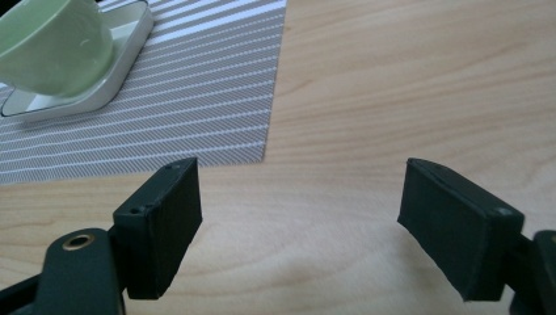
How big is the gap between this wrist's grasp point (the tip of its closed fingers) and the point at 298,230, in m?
0.040

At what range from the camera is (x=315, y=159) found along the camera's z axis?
15.6 centimetres

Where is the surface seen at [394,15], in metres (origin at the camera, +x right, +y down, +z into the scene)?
(0.079, -0.096, 0.192)

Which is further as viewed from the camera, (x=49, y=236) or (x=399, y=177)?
(x=49, y=236)

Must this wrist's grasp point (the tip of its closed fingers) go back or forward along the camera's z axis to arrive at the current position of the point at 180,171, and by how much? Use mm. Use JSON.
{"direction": "back", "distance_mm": 26}

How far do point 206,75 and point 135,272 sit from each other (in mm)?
188

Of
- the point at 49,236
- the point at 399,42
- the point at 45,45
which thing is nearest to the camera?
the point at 399,42

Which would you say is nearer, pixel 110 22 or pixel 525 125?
pixel 525 125

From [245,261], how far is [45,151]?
0.770ft

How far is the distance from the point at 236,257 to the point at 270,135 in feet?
0.240

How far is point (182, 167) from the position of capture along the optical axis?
8.9cm

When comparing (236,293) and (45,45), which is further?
(45,45)

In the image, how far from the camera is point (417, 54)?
6.61 inches

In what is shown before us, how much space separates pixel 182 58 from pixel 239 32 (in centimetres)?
5.7

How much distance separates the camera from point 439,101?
147 mm

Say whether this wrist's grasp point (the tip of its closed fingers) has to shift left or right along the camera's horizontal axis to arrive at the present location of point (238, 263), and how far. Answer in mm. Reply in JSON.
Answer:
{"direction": "left", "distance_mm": 28}

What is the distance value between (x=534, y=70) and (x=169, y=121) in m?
0.222

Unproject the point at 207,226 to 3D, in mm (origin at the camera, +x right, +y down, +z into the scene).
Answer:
(-38, 38, 158)

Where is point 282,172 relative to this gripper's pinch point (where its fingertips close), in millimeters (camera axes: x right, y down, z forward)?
(-6, 2, 46)

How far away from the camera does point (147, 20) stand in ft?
0.979

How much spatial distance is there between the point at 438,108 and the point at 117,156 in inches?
8.61

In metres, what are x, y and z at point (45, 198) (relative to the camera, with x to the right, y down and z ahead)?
(-0.182, 0.033, 0.222)

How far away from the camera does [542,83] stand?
0.134 meters

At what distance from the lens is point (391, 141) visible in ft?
0.479

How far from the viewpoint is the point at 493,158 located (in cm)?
12.5

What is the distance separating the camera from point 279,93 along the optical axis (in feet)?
0.627

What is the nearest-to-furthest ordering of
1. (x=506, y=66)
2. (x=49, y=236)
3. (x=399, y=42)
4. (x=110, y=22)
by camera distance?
(x=506, y=66)
(x=399, y=42)
(x=49, y=236)
(x=110, y=22)
